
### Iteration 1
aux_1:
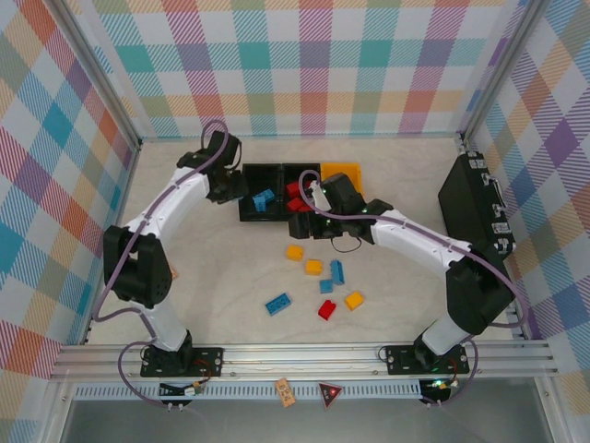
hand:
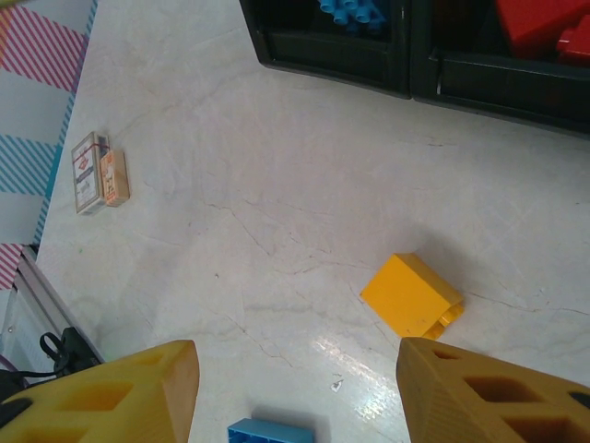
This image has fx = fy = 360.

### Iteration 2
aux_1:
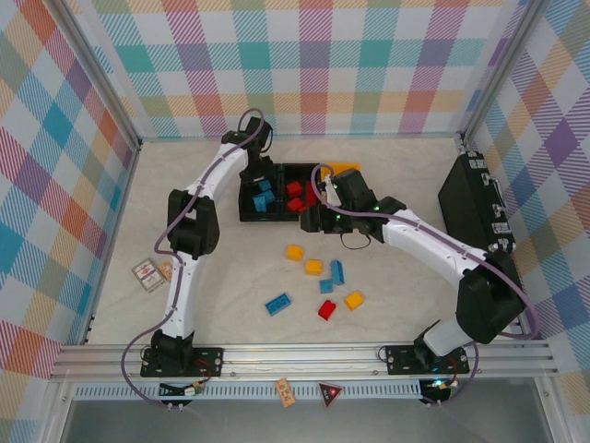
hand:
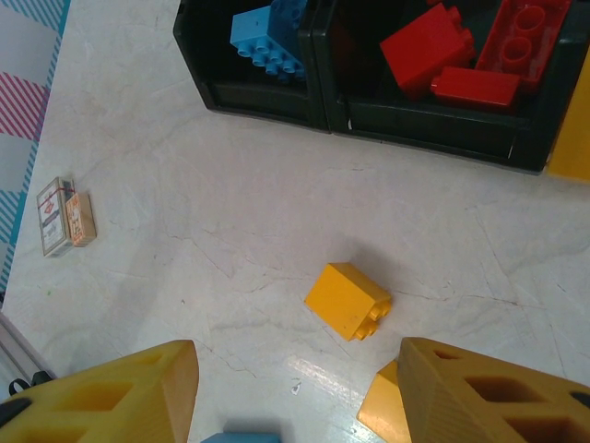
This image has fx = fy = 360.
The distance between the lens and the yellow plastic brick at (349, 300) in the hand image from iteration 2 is 22 centimetres.
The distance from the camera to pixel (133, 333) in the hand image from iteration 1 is 39 centimetres.
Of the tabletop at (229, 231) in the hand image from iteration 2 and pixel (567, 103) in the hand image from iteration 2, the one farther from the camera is the tabletop at (229, 231) in the hand image from iteration 2.
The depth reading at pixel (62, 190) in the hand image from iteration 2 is 45 centimetres.
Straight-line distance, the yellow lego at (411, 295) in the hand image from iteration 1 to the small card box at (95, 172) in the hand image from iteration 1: 39 centimetres.
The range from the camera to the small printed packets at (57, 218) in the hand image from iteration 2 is 45 centimetres.
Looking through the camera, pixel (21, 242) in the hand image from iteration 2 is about 54 centimetres away.
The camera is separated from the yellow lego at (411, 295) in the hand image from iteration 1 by 19 centimetres.
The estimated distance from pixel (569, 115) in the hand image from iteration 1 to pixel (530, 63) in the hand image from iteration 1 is 3 centimetres.
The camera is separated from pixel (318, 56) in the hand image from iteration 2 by 20 centimetres.
